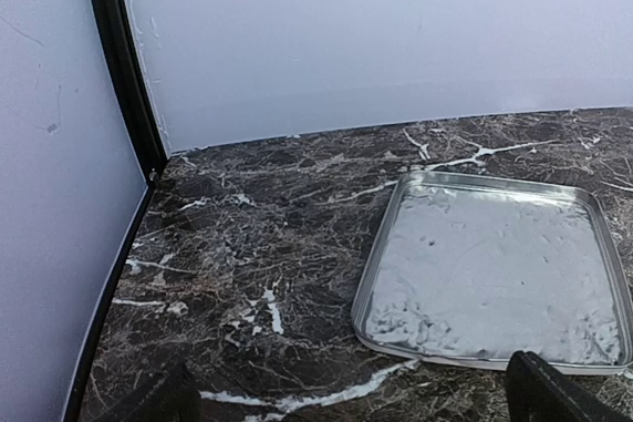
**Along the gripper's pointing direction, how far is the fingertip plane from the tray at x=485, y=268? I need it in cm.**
About 15 centimeters

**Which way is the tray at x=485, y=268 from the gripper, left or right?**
Right

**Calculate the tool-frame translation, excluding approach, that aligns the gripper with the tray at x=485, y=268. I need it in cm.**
Right 10 centimeters, down 7 centimeters

